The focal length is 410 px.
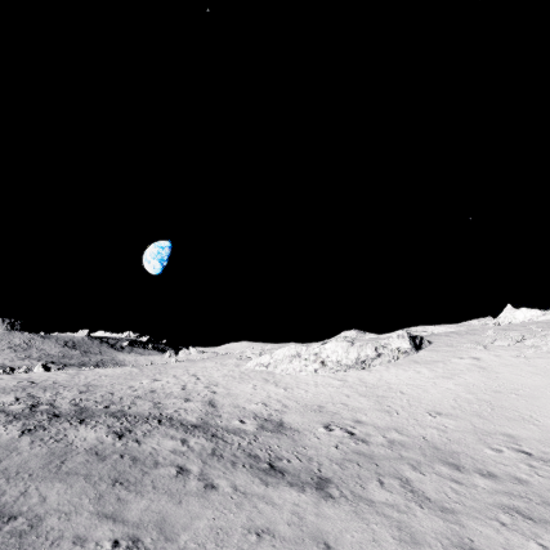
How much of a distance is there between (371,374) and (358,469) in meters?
15.5

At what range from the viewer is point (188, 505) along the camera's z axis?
12018mm

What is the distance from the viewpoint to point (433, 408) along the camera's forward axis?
71.6 ft

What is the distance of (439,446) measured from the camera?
17084mm

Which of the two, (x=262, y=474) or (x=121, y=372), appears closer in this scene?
(x=262, y=474)

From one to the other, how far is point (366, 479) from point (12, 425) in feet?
51.0

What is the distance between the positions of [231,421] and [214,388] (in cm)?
950

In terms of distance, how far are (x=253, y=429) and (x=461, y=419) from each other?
10758 millimetres

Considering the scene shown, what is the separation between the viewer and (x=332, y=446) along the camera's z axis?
57.5 ft

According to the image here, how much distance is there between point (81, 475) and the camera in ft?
44.9

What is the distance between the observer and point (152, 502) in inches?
475

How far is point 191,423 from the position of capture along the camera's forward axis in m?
20.8

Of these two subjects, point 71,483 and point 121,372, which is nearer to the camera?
point 71,483

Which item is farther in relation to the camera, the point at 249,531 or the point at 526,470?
the point at 526,470

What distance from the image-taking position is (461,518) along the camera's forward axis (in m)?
11.6

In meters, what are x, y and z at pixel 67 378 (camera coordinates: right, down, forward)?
(-18.52, 9.73, 39.28)

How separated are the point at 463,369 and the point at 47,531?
25.8 m

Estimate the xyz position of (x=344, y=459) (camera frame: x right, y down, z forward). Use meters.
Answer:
(2.89, 7.62, 16.08)

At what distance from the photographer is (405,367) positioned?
3030 centimetres

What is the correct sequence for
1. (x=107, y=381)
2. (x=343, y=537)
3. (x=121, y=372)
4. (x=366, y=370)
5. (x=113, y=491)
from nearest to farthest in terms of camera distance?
(x=343, y=537), (x=113, y=491), (x=366, y=370), (x=107, y=381), (x=121, y=372)

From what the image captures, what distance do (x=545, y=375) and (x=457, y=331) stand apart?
1588 centimetres

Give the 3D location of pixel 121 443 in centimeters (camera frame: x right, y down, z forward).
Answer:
(-616, 706, 1726)

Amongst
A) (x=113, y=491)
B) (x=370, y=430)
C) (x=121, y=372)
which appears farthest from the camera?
(x=121, y=372)
